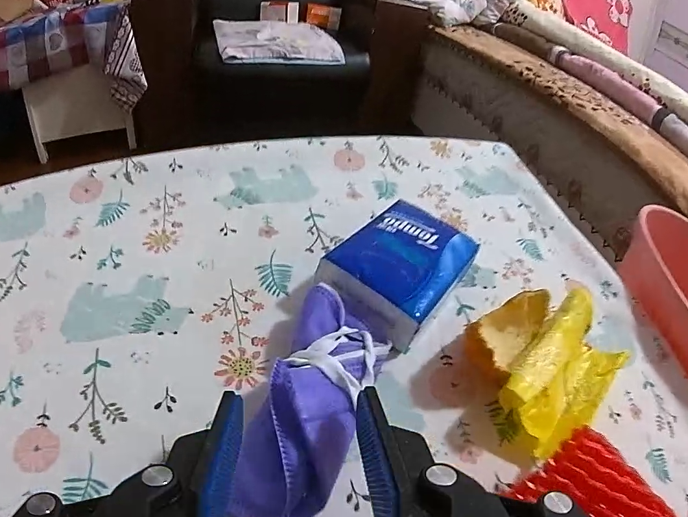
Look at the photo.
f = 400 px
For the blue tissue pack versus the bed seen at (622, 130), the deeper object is the bed.
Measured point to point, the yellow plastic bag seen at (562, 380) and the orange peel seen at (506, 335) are 0.041 meters apart.
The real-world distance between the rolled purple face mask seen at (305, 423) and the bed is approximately 0.821 meters.
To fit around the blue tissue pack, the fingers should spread 0.050 meters.
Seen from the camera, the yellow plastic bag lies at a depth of 0.153 meters.
